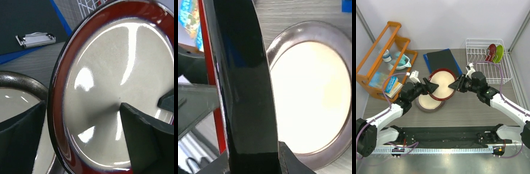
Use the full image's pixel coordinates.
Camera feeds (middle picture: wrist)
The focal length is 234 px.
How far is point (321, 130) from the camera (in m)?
0.35
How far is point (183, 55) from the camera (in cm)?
27.3
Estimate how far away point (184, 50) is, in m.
0.28
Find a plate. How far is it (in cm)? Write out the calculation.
Location: (243, 81)
Opposite edges: (220, 101), (271, 93)
Size in the image = √((271 - 220)² + (101 - 93)²) = 52 px
Actual size ≈ 2.1 cm
Depth = focal length · actual size / size in the image = 234 · 2.1 / 52 = 9.5 cm
